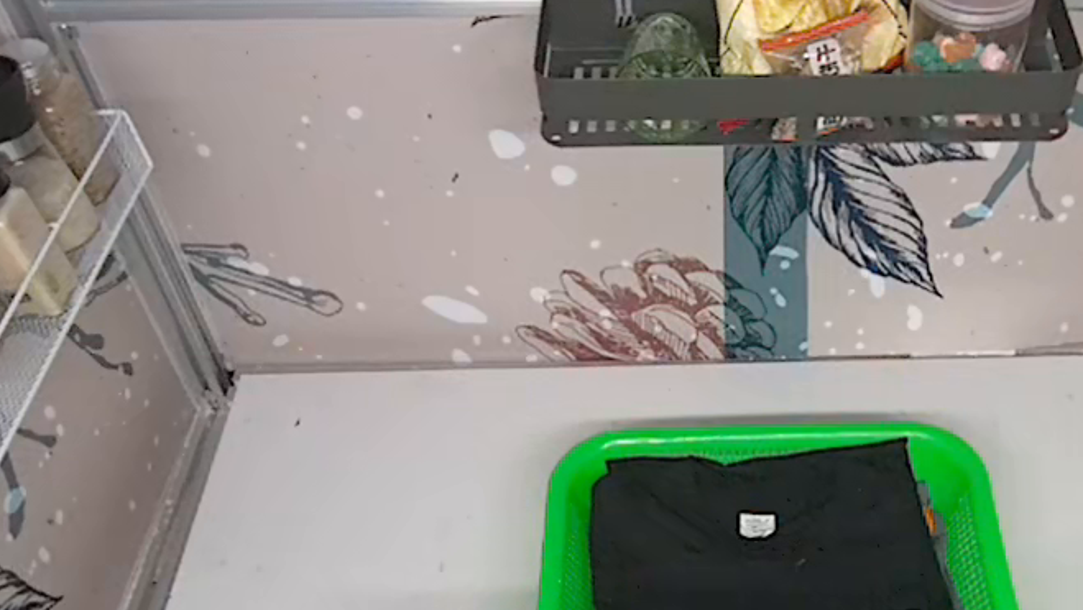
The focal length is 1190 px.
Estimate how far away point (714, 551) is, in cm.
101.4
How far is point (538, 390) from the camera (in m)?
1.237
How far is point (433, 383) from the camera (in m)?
1.227
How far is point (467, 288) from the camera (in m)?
1.213
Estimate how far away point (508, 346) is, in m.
1.266
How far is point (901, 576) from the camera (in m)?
1.011
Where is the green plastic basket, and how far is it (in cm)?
(970, 477), 103.0 cm
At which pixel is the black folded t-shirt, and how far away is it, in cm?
(788, 561), 101.3 cm
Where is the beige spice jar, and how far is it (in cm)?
(17, 255), 78.4 cm
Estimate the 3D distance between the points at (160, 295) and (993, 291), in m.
0.836
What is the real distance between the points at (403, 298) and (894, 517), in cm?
55.5
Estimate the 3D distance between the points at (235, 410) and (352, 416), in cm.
12.3
